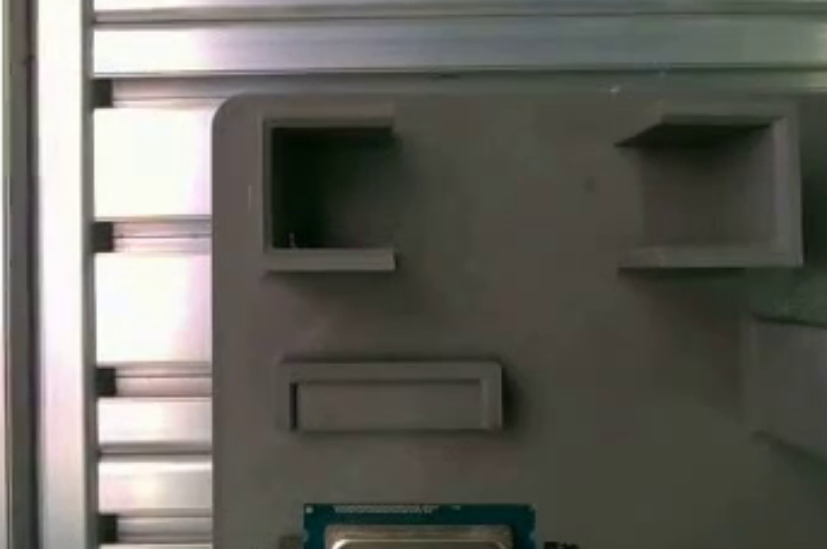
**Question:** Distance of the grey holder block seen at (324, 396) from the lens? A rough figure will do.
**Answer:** That's 24cm.

